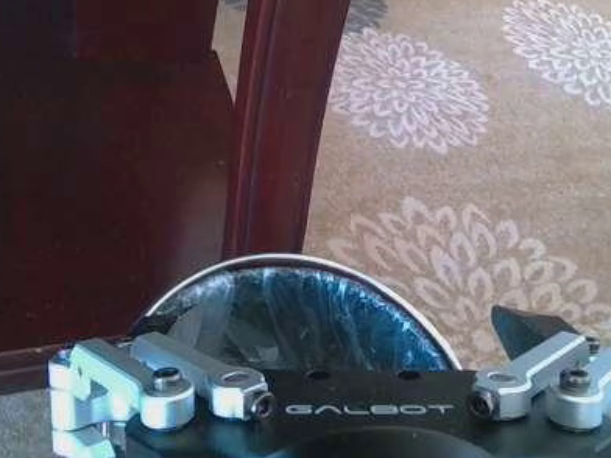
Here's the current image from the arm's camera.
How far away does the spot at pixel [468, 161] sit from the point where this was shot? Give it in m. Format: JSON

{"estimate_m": 0.950}

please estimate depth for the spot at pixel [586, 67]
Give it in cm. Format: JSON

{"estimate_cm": 123.7}

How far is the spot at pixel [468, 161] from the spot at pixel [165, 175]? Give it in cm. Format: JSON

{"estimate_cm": 49.0}

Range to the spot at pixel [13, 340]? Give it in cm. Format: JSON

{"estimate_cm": 54.1}

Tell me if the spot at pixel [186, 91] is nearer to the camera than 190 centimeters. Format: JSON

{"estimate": true}

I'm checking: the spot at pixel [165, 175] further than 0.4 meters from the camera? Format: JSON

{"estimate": true}

